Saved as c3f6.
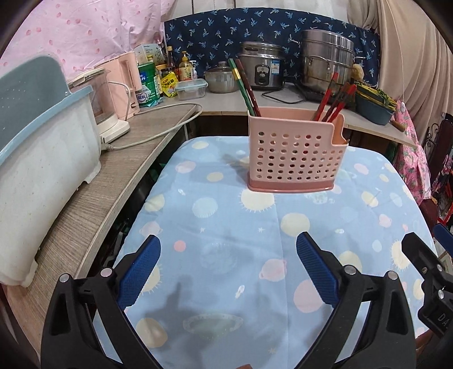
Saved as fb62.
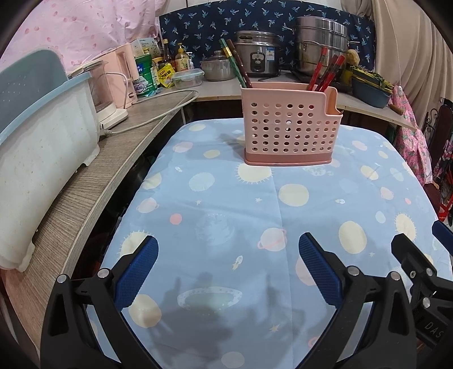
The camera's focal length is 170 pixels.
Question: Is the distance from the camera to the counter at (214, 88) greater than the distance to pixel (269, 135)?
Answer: yep

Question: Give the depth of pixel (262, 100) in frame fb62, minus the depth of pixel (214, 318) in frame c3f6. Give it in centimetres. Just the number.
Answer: 7.1

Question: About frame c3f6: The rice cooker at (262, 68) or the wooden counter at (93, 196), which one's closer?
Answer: wooden counter

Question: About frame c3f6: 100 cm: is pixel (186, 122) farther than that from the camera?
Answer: nope

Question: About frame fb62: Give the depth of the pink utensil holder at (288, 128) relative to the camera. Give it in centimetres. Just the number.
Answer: 26.7

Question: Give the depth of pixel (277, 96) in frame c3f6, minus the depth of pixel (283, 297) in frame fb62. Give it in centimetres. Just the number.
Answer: 53.5

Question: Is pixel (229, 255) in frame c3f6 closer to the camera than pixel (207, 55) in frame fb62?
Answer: yep

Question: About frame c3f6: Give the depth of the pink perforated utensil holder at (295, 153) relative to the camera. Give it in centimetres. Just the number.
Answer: 26.7

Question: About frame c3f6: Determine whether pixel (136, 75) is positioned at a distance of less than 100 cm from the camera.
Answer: yep

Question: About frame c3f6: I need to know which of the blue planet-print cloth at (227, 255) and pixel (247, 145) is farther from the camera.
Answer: pixel (247, 145)

